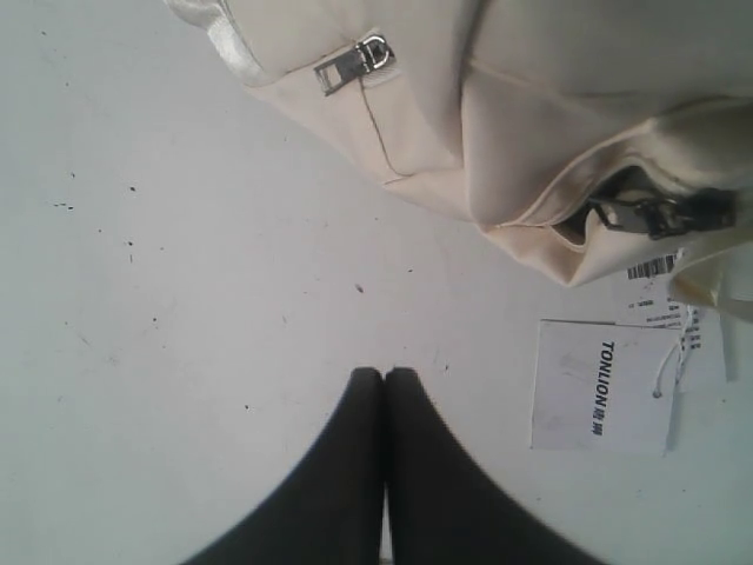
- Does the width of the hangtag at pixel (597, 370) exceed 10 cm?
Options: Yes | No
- No
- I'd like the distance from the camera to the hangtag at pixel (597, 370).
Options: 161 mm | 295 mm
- 295 mm
